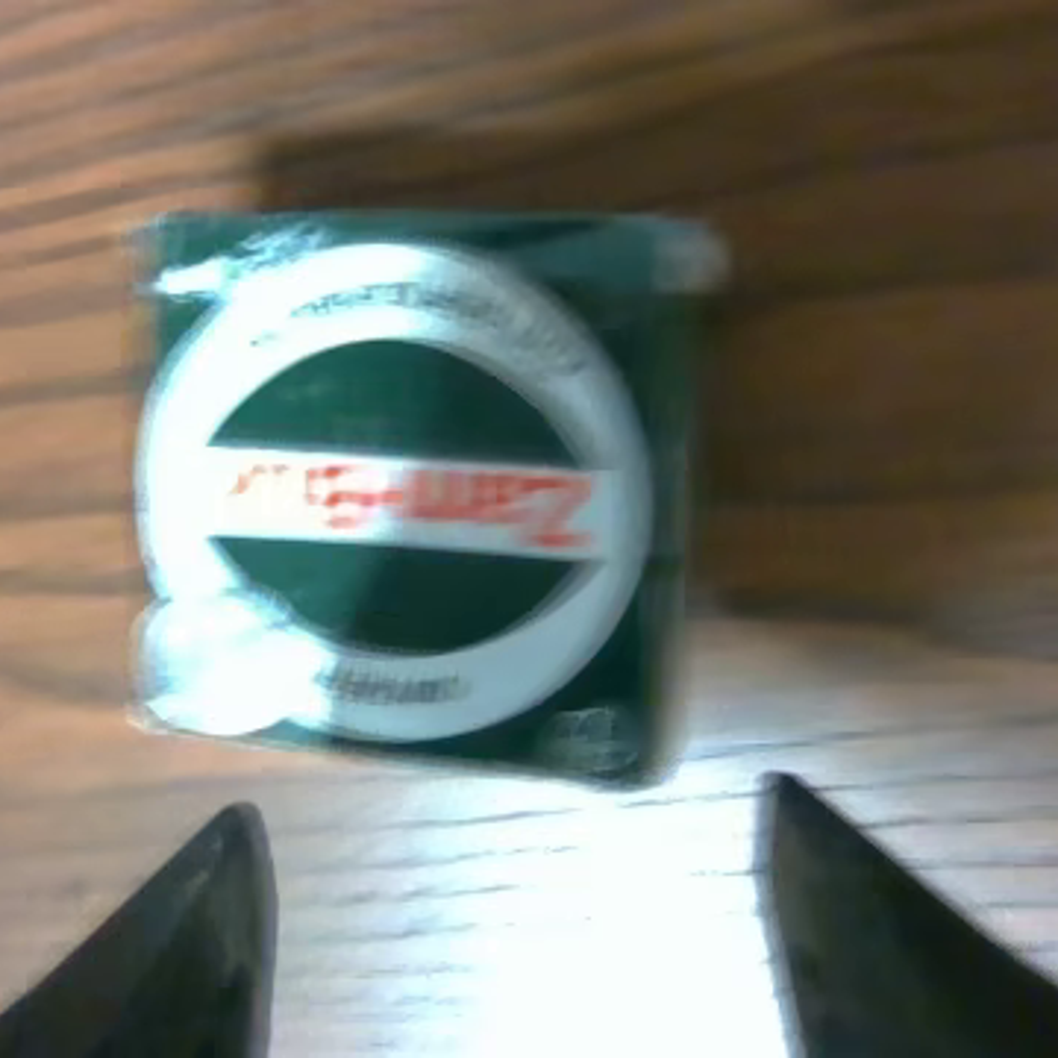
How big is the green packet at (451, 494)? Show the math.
Physical size ≈ 6.2 cm
Edge pixels: (136, 486), (685, 500)
Apparent size = sqrt((685 - 136)^2 + (500 - 486)^2) = 549 px
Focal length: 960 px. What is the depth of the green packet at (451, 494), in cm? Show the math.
Depth = focal length * physical size / apparent size = 960 * 6.2 / 549 = 10.8 cm
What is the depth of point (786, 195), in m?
0.115
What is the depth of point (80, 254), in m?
0.138
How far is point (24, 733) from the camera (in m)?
0.151
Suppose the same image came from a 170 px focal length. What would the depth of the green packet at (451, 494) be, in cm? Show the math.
Depth = focal length * physical size / apparent size = 170 * 6.2 / 549 = 1.9 cm
